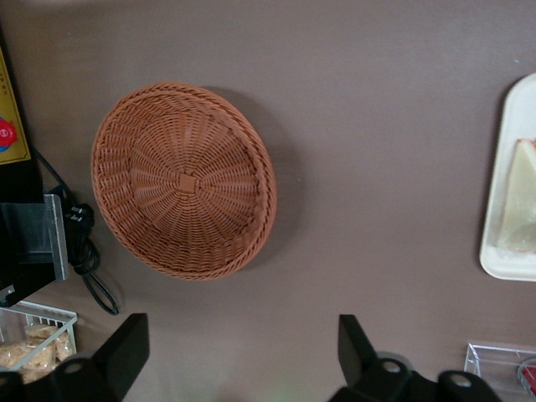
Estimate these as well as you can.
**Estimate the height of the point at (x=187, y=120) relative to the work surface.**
The point at (x=187, y=120) is 0.6 inches above the work surface.

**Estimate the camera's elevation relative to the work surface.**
The camera is 18.3 inches above the work surface.

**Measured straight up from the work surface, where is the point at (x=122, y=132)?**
Relative to the work surface, the height of the point at (x=122, y=132) is 1.4 inches.

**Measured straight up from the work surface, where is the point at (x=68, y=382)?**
Relative to the work surface, the height of the point at (x=68, y=382) is 16.0 inches.

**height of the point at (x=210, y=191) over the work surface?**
Relative to the work surface, the height of the point at (x=210, y=191) is 0.6 inches.

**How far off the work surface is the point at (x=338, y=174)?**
Measured up from the work surface, the point at (x=338, y=174) is at 0.0 inches.

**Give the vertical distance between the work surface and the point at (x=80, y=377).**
The point at (x=80, y=377) is 15.9 inches above the work surface.

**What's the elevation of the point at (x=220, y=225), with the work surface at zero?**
Measured up from the work surface, the point at (x=220, y=225) is at 0.6 inches.

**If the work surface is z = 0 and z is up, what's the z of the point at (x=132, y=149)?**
Relative to the work surface, the height of the point at (x=132, y=149) is 0.6 inches.

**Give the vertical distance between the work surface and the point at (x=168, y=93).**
Relative to the work surface, the height of the point at (x=168, y=93) is 2.4 inches.

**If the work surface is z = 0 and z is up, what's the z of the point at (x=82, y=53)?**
Relative to the work surface, the height of the point at (x=82, y=53) is 0.0 inches.

